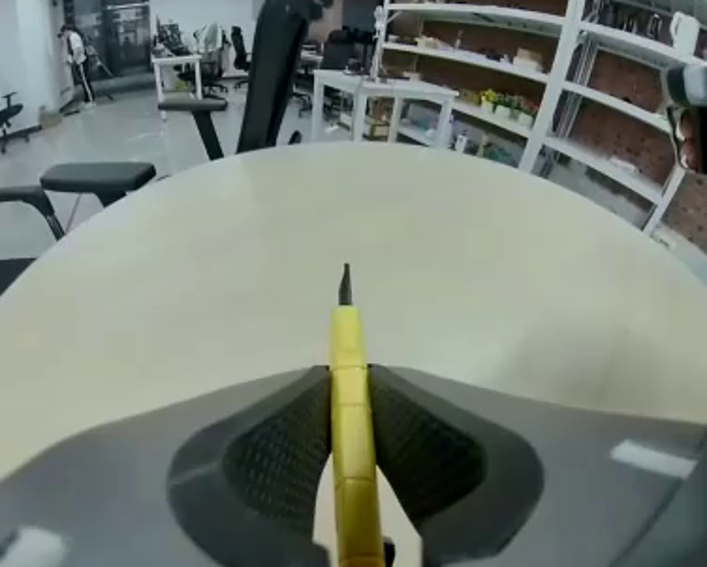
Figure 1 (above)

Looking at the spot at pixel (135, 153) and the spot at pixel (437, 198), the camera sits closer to the spot at pixel (437, 198).
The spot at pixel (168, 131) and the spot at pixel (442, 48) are 3.18 metres apart.
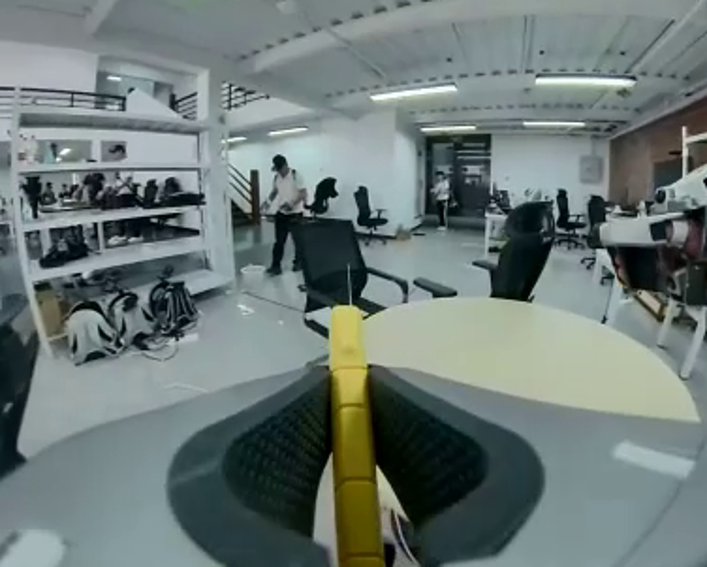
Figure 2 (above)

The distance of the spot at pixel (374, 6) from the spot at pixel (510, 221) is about 2.34 metres.
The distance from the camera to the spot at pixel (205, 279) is 2.98 metres.
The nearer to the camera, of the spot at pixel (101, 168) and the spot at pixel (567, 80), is the spot at pixel (101, 168).
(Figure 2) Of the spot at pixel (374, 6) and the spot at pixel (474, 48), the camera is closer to the spot at pixel (374, 6).
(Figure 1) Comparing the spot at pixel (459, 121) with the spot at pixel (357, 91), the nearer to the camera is the spot at pixel (357, 91).
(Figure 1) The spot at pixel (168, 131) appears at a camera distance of 2.59 metres.
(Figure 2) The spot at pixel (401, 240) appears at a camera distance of 5.84 metres.
